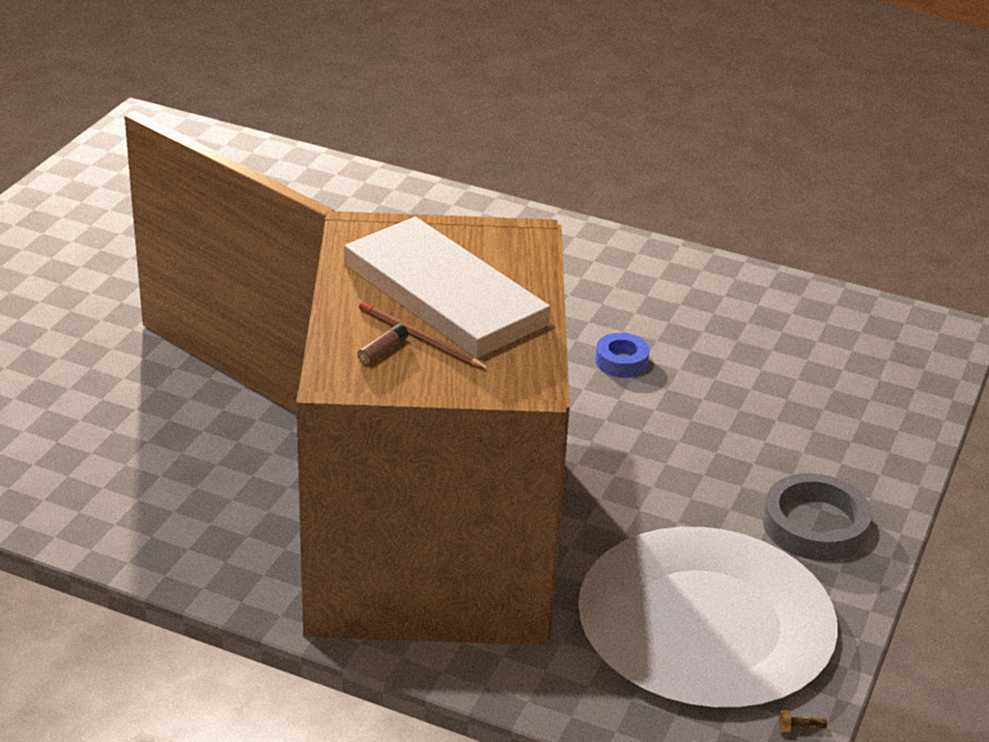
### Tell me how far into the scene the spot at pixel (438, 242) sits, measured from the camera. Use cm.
Somewhere near 161 cm.

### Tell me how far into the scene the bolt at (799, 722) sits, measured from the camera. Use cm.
Somewhere near 153 cm.

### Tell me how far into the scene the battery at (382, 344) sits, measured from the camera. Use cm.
Somewhere near 150 cm.

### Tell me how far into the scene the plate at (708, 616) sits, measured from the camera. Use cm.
Somewhere near 164 cm.

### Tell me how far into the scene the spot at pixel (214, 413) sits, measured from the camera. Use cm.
Somewhere near 186 cm.

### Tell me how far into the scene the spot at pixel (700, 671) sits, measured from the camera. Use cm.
Somewhere near 158 cm.

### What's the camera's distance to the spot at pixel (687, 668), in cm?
I'd say 158 cm.

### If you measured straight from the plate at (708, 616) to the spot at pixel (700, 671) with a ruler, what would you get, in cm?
It comes to 7 cm.

